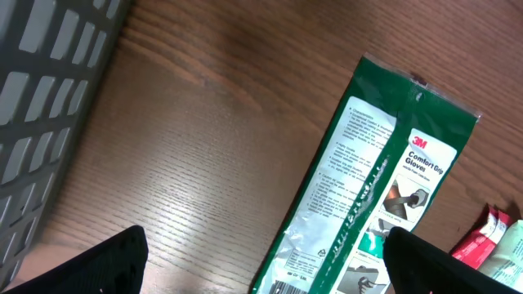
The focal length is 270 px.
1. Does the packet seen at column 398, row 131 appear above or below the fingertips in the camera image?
above
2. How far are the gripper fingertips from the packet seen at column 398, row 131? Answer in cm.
about 21.1 centimeters
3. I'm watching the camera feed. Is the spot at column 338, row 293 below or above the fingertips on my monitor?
below
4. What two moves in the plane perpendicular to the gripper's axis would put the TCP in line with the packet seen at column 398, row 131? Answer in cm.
right: 13.0 centimeters and down: 2.6 centimeters
